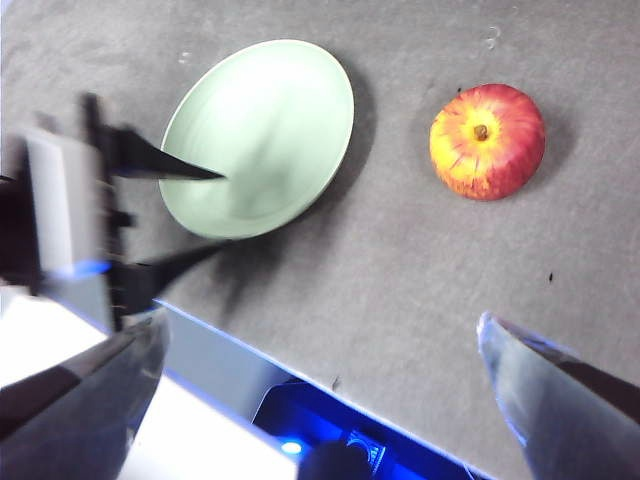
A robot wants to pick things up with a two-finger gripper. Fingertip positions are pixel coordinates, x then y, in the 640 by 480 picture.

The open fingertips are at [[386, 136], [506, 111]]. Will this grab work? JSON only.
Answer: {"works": false, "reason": "finger_hits_object"}

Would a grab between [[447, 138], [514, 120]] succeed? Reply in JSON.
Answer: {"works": false, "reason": "too_narrow"}

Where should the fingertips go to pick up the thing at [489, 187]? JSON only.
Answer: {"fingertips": [[419, 164], [561, 135]]}

